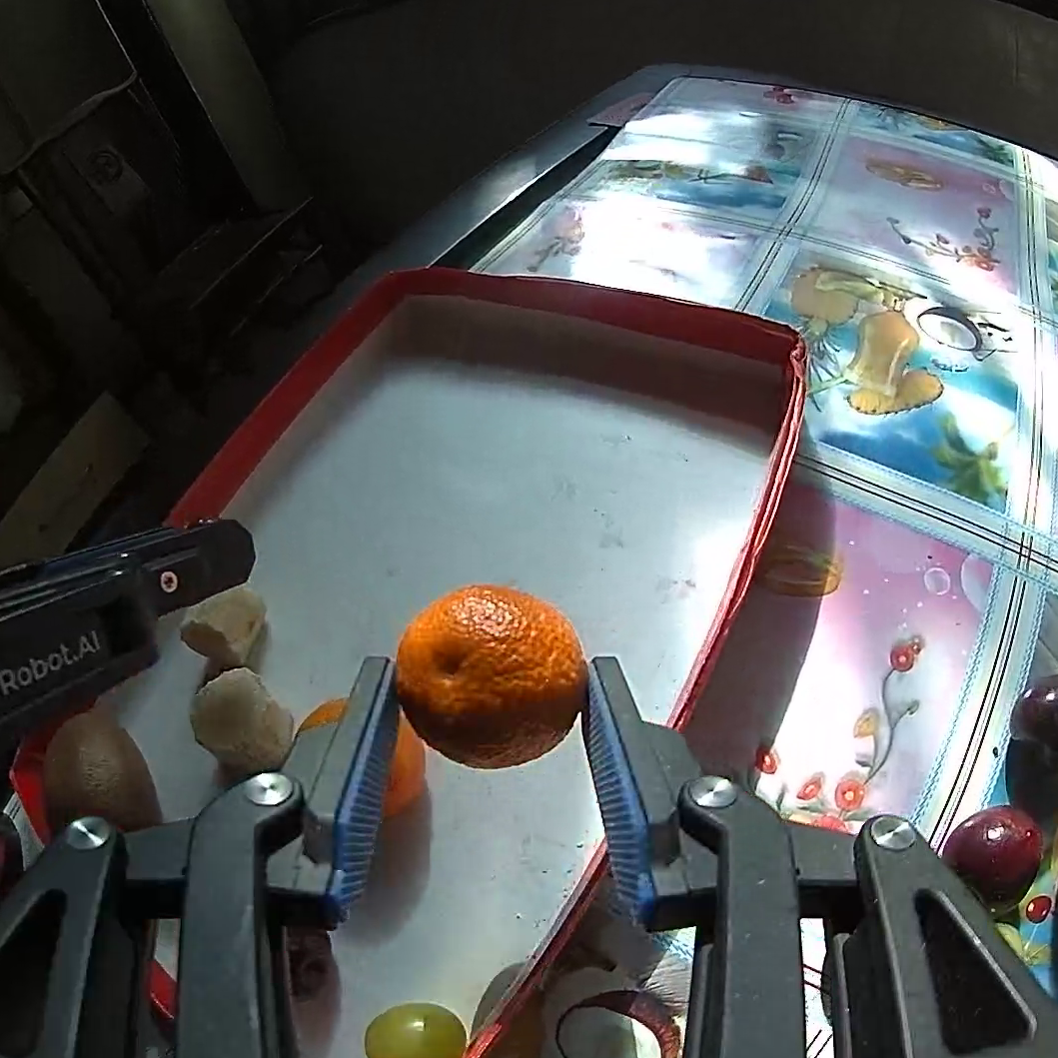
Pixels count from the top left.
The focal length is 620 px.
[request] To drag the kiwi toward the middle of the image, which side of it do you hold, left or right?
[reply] right
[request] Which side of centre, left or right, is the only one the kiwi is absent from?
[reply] right
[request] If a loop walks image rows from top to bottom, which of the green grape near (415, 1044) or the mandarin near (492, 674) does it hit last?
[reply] the green grape
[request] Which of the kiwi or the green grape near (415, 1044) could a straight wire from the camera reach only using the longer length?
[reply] the kiwi
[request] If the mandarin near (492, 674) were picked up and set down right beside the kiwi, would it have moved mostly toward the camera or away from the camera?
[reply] away from the camera
